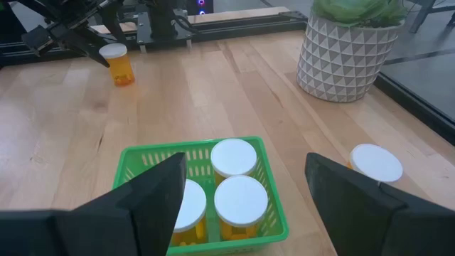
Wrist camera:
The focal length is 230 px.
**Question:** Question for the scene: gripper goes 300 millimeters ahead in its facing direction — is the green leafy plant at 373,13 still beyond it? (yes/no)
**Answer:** no

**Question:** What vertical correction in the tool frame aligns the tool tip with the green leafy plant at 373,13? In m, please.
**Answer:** up: 0.090 meters

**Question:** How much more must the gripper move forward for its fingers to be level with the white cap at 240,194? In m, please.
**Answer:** 0.066 meters

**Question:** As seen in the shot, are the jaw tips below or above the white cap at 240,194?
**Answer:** above

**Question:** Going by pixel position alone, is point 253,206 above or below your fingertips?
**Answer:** below

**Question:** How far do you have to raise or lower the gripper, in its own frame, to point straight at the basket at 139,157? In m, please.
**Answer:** down: 0.063 meters

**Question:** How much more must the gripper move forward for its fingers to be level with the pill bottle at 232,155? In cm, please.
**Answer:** 10.6 centimeters

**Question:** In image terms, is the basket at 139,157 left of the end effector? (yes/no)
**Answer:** yes

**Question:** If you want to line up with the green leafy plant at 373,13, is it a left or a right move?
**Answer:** right

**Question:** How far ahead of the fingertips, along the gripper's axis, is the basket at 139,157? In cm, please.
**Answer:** 12.7 centimeters

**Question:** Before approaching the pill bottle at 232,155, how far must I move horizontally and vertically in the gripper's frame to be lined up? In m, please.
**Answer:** left: 0.004 meters, down: 0.049 meters

